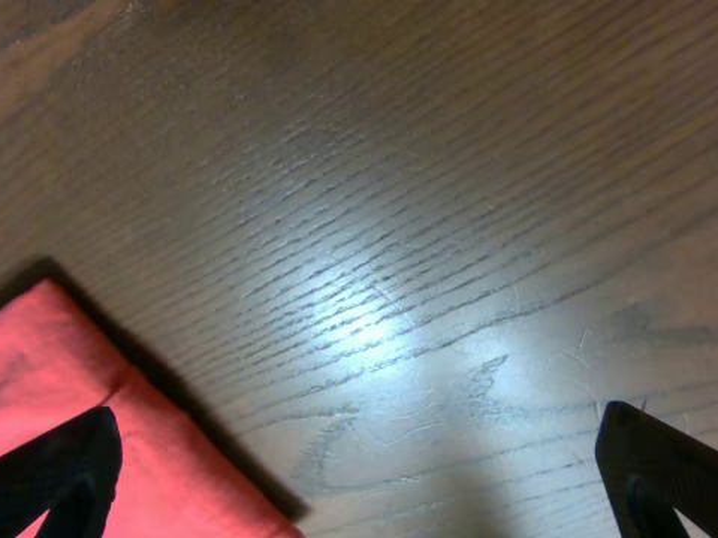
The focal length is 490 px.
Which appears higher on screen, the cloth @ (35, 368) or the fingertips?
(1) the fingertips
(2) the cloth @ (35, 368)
(2) the cloth @ (35, 368)
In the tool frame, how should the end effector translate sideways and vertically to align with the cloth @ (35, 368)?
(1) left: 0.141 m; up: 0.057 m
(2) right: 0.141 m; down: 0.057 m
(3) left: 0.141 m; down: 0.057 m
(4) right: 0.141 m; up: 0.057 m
(3) left: 0.141 m; down: 0.057 m
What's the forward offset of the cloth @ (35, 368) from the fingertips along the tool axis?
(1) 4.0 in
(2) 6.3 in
(1) 4.0 in
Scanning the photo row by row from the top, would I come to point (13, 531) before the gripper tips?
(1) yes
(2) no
(2) no
